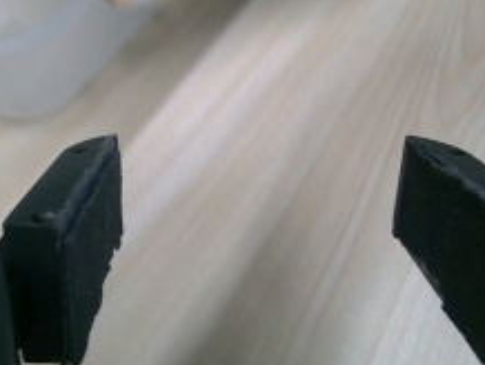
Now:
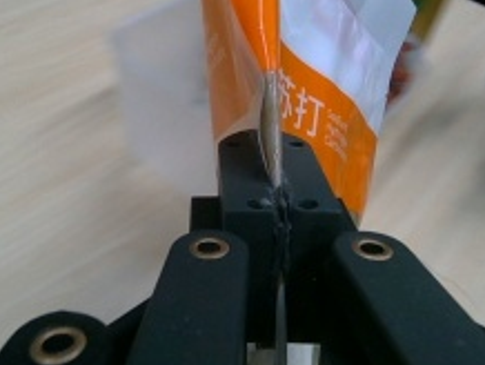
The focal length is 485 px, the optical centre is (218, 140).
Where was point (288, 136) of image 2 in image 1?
moved
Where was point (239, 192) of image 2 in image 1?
on the gripper
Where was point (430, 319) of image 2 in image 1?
on the gripper
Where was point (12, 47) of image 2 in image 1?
out of view
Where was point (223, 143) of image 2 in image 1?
on the gripper
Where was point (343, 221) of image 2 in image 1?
on the gripper
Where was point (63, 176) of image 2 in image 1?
out of view
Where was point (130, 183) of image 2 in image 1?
out of view
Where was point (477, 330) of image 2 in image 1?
on the gripper
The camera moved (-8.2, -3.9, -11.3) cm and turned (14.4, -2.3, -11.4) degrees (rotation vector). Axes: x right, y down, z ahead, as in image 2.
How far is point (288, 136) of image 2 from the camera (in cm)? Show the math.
In image 1: it moved, so can't triangulate
Depth ≈ 11.8 cm
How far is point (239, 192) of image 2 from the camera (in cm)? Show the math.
In image 1: it moves with the camera, so can't triangulate
Depth ≈ 8.6 cm
